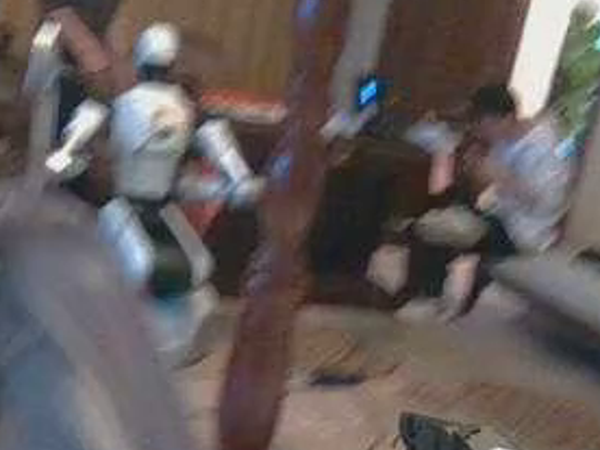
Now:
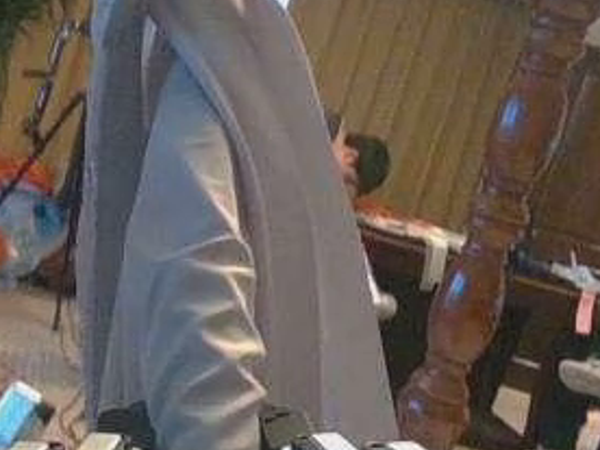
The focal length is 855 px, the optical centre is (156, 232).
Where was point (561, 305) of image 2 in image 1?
[422, 167]
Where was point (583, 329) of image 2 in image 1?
[437, 187]
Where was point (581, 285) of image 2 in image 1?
[430, 147]
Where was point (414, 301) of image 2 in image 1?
hidden
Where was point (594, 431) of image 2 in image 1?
[463, 278]
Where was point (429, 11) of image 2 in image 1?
out of view
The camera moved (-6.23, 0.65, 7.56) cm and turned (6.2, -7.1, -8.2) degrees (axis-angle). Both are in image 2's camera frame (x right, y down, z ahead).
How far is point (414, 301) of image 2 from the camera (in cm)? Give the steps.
Match in image 1: hidden, so can't triangulate
Depth ≈ 357.6 cm
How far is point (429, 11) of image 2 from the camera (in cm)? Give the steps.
Match in image 1: out of view, so can't triangulate
Depth ≈ 538.9 cm
